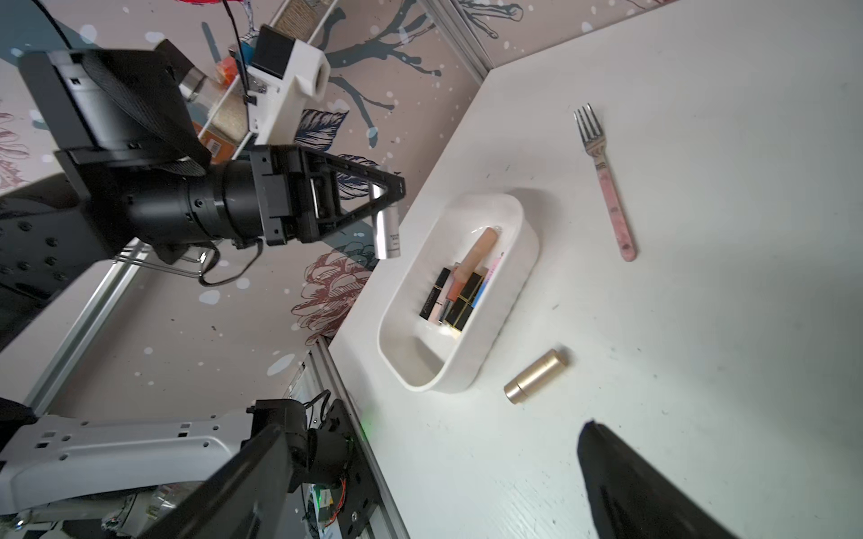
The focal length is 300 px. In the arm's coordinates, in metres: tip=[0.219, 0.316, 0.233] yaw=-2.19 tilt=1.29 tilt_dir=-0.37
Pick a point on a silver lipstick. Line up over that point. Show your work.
Silver lipstick: at (388, 234)
Going straight down, the gripper lands at: (637, 509)
Offset right in the picture ≈ -0.090 m
Offset up in the picture ≈ 0.183 m
Picture right, in the arm's axes = (cos(yaw), sin(yaw)) = (cos(-2.19), sin(-2.19)) = (-0.580, -0.814)
Picture up, in the arm's axes = (-sin(yaw), cos(yaw)) = (0.814, -0.580)
Move = offset right × picture right + offset up × picture up = -0.090 × (-0.580, -0.814) + 0.183 × (0.814, -0.580) = (0.201, -0.033) m
New position = tip + move = (0.219, 0.316) + (0.201, -0.033) = (0.420, 0.283) m
Length of the move = √(0.201² + (-0.033)²) = 0.204 m
Lined up before moving (within 0.02 m)? 0.204 ≥ 0.02, so no
